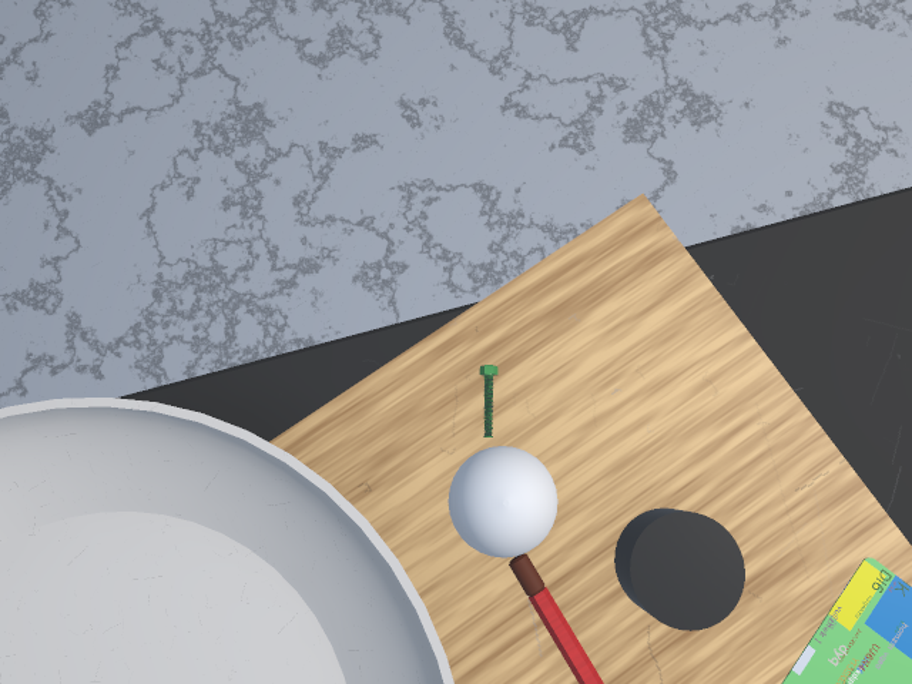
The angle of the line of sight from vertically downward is 10°.
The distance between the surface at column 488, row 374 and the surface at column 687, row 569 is 4 in.
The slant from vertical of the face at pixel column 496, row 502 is 81°.
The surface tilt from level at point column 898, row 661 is 0°.
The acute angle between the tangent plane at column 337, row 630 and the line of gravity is 63°.
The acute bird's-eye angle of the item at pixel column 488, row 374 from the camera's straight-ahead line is 1°.
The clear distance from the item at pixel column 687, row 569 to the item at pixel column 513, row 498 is 1 in.
